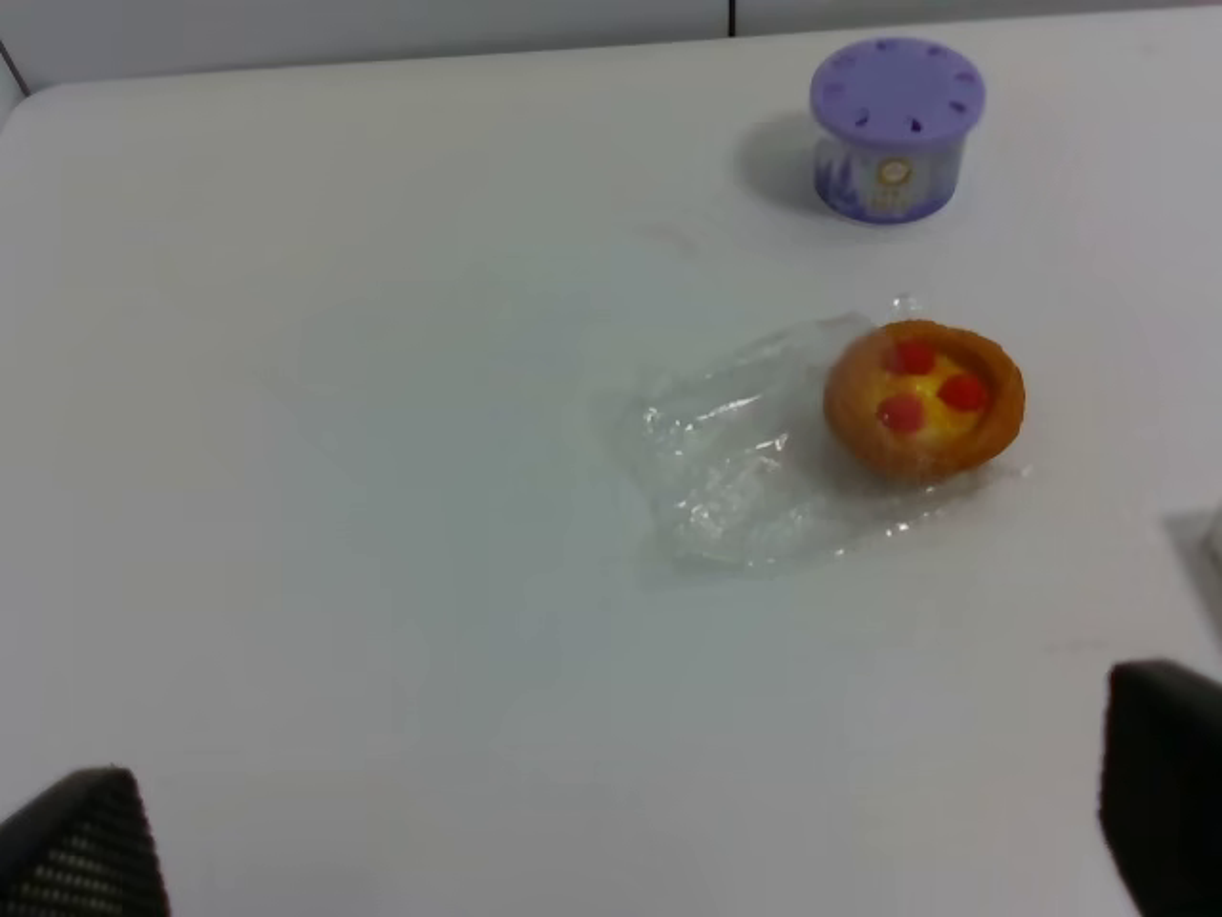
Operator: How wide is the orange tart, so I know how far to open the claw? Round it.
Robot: about 7 cm
